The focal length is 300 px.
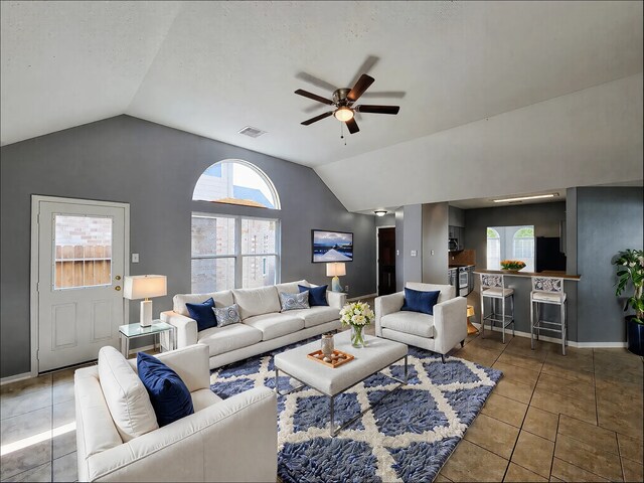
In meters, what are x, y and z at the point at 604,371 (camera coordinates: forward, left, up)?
(2.98, -2.78, -1.28)

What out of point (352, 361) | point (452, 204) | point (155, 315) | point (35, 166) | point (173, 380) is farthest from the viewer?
point (452, 204)

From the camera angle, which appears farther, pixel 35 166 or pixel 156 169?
pixel 156 169

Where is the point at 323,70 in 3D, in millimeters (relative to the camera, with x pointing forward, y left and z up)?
(2617, -13, 1475)

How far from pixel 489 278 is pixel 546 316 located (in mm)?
848

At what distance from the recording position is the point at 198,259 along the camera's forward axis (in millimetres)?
4316

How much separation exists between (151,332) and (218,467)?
207 cm

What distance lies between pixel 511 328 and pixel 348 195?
11.7ft

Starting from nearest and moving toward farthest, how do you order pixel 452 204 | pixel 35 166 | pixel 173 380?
pixel 173 380, pixel 35 166, pixel 452 204

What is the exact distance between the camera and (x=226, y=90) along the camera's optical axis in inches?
117

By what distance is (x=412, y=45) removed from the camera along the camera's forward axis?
2.29 m

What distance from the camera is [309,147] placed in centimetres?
464

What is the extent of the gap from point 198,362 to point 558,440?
2.50m

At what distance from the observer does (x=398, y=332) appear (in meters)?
3.69

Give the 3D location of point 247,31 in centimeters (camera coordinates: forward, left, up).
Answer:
(217, 54, 151)

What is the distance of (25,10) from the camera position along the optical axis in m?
1.52

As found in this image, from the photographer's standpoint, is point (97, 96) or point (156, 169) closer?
point (97, 96)

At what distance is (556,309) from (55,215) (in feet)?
19.8

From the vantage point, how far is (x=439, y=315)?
3314 millimetres

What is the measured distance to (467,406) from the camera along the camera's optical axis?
246 cm

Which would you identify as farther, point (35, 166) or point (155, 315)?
point (155, 315)

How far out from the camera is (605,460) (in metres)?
1.40

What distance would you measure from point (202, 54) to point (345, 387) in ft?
9.32
